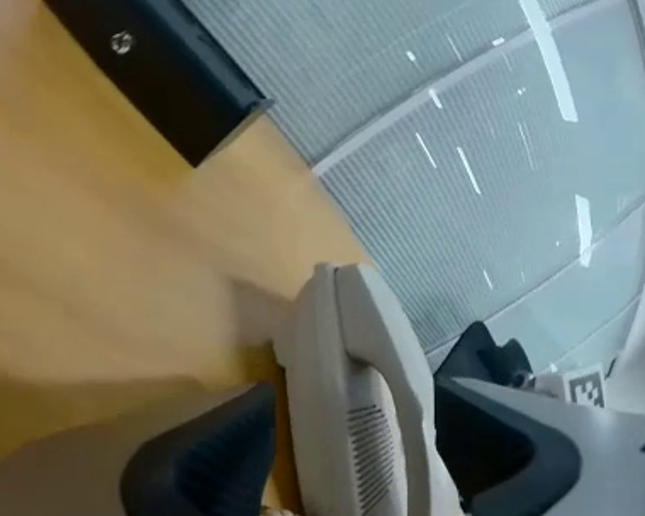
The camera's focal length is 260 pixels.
viewer distance to point (x=588, y=213) = 33.1 inches
distance point (x=588, y=213) to point (x=486, y=43) = 37.4 inches
range offset point (x=482, y=292) behind point (x=190, y=173) = 33.8 inches
range to point (x=486, y=43) = 22.0 inches
depth gap point (x=538, y=338) vs point (x=489, y=60) = 28.8 inches
depth to point (x=440, y=263) = 38.6 inches
range point (x=440, y=263) to point (x=190, y=173) = 38.6 inches
Euclidean distance point (x=482, y=292) to point (x=489, y=60) = 38.4 inches
